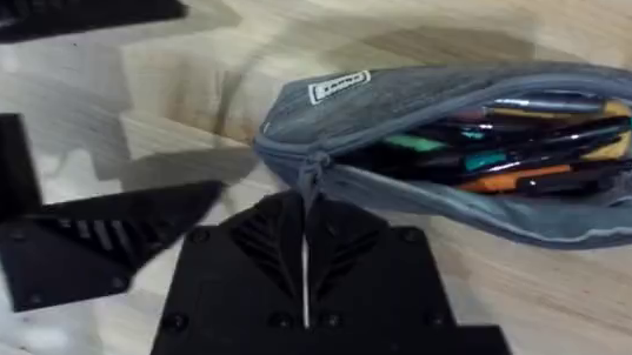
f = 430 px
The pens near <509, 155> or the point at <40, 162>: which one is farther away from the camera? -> The point at <40, 162>, by depth.
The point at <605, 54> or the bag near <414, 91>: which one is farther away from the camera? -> The point at <605, 54>, by depth.
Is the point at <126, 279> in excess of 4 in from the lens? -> Yes
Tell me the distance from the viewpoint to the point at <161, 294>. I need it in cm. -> 33.7 cm from the camera.
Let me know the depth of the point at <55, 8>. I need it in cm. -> Close to 18.2 cm.
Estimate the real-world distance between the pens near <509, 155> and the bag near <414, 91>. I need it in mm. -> Looks like 85 mm.
